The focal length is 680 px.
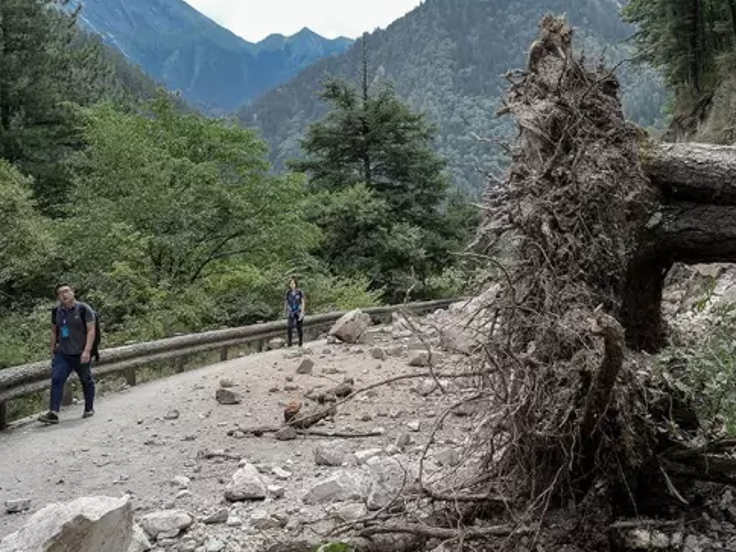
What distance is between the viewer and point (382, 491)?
4755mm

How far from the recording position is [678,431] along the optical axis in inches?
147

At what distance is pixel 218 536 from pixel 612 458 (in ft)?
8.68

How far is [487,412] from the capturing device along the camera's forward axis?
4201 millimetres

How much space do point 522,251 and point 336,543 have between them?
2244mm

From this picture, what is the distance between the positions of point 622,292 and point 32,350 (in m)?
11.9

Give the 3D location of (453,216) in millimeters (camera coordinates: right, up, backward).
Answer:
(3965, 2727, -31038)

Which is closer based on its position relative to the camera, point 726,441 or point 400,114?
point 726,441

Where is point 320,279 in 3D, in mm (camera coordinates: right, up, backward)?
(-1518, -100, -21910)

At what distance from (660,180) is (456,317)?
1.65 metres

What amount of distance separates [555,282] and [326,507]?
2.40m

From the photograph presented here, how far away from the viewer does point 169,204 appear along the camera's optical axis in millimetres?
18021

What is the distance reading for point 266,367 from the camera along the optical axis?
1150 cm

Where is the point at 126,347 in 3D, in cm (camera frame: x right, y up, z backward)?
(-386, -115, -1120)

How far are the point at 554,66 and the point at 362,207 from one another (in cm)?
2130

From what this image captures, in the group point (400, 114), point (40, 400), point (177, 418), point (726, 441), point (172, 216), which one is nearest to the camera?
point (726, 441)

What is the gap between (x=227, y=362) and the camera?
13.2 meters

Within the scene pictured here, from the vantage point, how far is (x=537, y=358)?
3.82 metres

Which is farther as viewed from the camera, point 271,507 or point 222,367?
point 222,367

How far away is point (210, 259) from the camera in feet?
62.2

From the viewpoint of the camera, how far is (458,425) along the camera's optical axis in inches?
273

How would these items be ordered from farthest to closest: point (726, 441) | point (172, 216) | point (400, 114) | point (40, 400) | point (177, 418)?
point (400, 114), point (172, 216), point (40, 400), point (177, 418), point (726, 441)

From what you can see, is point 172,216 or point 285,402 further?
point 172,216
